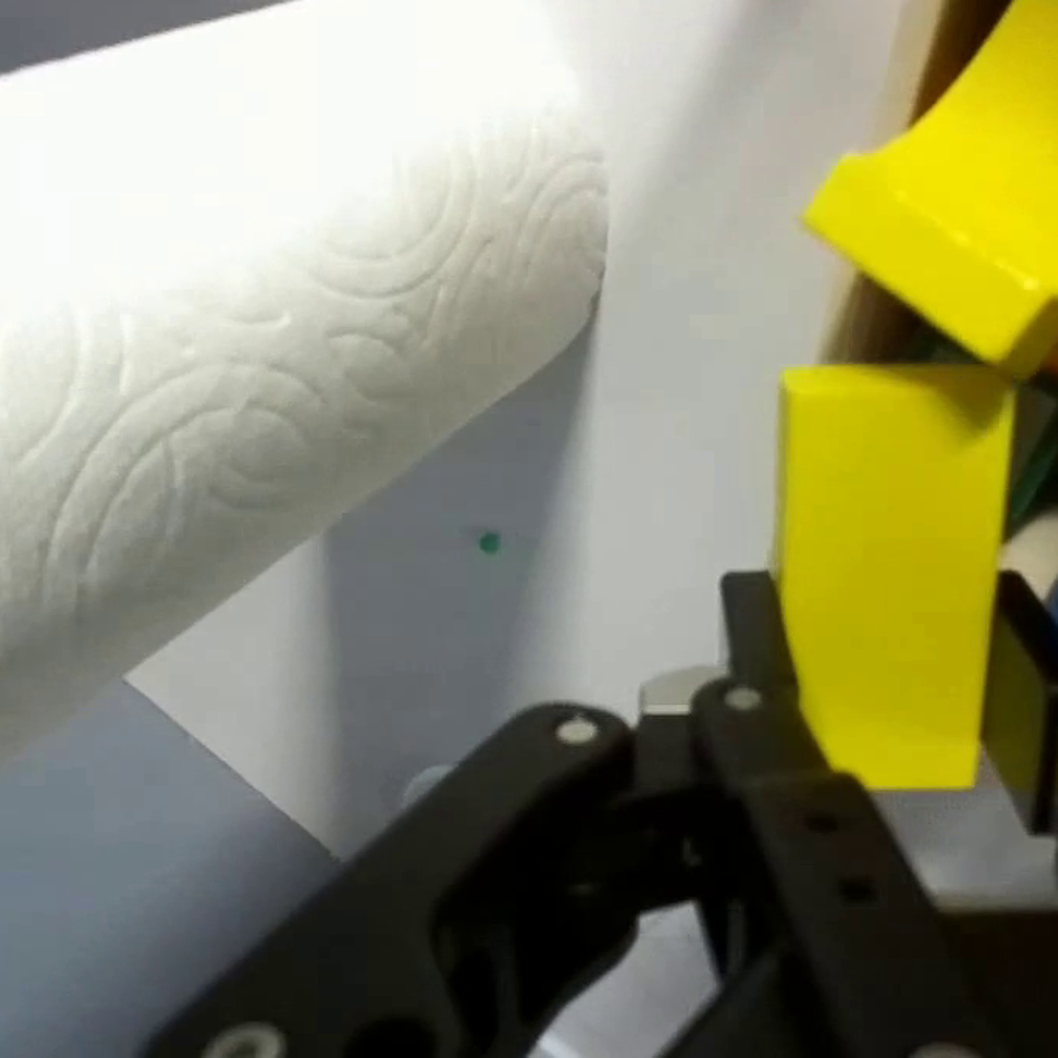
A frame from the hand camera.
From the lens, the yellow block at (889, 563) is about 16 cm away.
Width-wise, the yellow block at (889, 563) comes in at 3 cm.
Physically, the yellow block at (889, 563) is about 6 cm in length.
